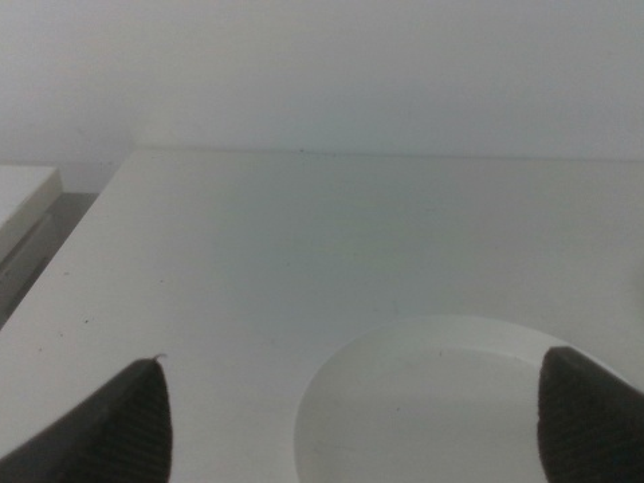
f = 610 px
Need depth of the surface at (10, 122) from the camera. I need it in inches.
24.3
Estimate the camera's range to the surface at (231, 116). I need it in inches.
23.7
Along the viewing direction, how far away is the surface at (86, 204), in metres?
0.625
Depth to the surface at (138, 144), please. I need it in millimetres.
624
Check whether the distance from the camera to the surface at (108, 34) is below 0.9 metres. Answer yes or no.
yes
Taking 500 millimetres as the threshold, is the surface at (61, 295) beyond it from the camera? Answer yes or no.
no
